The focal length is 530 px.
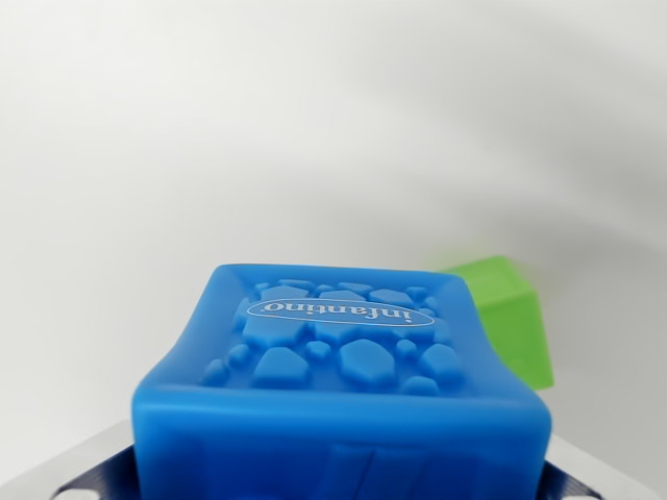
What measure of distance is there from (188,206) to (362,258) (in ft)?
0.323

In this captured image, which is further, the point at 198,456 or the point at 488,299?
the point at 488,299

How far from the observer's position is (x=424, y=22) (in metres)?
0.260

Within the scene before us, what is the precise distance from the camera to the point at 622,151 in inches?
10.86

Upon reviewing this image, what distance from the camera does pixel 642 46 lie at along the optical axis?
0.262 meters

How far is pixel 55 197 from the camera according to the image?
283 millimetres

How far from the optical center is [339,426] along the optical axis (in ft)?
0.233

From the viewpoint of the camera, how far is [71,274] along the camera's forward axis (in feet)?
0.966

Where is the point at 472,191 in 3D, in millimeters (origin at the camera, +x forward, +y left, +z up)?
(282, -70, 32)

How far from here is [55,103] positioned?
270mm

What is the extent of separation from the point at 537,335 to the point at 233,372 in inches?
8.01

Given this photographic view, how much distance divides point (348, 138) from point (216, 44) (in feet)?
0.261

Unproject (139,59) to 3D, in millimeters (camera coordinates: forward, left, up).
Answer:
(265, 101, 96)

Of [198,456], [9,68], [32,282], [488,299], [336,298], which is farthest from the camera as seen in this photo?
[32,282]

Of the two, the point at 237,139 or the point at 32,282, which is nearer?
the point at 237,139

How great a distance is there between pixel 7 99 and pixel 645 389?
386mm

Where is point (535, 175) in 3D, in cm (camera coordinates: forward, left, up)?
(27.9, -10.2, 4.0)

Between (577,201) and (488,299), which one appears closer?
(488,299)

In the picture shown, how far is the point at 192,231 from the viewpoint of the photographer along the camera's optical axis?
28.8 centimetres

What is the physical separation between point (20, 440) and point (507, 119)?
1.110ft

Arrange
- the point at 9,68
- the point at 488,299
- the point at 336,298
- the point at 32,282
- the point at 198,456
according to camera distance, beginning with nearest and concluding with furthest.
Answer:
the point at 198,456 → the point at 336,298 → the point at 488,299 → the point at 9,68 → the point at 32,282

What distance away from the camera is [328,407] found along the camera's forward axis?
0.234 feet

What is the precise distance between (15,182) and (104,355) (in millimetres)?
107
